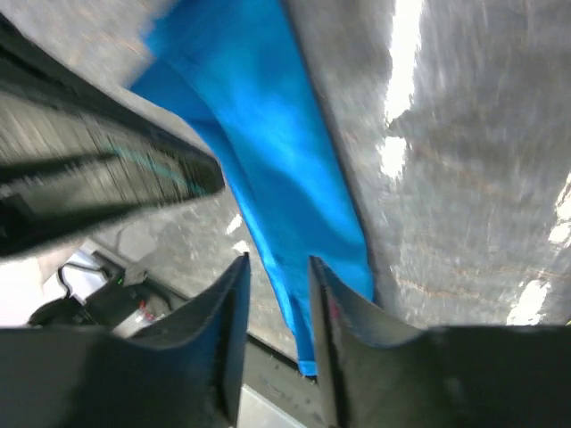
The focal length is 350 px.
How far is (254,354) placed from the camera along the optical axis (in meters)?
0.41

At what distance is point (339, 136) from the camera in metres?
0.18

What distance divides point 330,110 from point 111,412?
6.55 inches

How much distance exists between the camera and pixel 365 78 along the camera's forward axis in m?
0.16

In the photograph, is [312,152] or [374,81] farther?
[312,152]

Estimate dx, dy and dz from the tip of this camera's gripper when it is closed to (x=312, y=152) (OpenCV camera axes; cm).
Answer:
(1.7, -5.4, 3.7)

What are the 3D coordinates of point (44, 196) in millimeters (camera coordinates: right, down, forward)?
(-82, -6, 118)

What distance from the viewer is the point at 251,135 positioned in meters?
0.19

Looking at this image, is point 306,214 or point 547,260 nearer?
point 547,260

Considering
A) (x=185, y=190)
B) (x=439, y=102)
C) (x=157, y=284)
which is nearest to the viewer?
(x=185, y=190)

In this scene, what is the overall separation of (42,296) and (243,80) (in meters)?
0.46

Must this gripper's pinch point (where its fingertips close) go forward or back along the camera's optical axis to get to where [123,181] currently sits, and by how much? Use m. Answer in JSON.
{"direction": "back", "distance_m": 0.030}

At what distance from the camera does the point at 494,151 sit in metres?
0.14

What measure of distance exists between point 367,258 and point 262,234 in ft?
0.23

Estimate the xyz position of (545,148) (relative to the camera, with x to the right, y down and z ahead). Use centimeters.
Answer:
(10.0, -2.5, 13.2)

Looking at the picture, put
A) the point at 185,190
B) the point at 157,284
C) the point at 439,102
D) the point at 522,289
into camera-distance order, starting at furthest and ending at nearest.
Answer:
the point at 157,284 → the point at 522,289 → the point at 439,102 → the point at 185,190

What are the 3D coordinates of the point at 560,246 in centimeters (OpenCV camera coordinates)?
(11.8, 1.3, 14.7)

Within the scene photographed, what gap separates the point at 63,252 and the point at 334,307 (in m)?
0.51

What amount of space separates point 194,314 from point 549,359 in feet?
0.24

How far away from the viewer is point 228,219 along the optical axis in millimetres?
290

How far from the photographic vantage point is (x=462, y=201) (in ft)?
0.53

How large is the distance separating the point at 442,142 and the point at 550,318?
102 millimetres

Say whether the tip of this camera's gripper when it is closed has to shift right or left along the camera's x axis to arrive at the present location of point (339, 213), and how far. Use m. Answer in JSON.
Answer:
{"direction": "right", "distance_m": 0.033}

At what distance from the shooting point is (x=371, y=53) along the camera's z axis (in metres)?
0.15

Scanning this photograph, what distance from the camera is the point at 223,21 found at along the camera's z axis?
0.548 ft

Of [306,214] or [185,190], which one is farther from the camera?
[306,214]

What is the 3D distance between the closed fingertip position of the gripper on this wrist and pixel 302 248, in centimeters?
7.2
